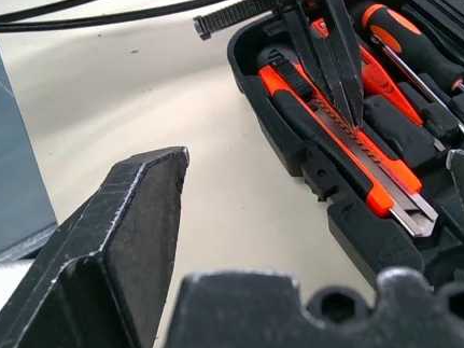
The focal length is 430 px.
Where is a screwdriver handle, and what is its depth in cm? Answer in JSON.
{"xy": [393, 27], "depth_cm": 28.1}
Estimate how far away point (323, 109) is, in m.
0.248
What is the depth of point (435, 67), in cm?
26.4
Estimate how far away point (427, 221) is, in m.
0.204
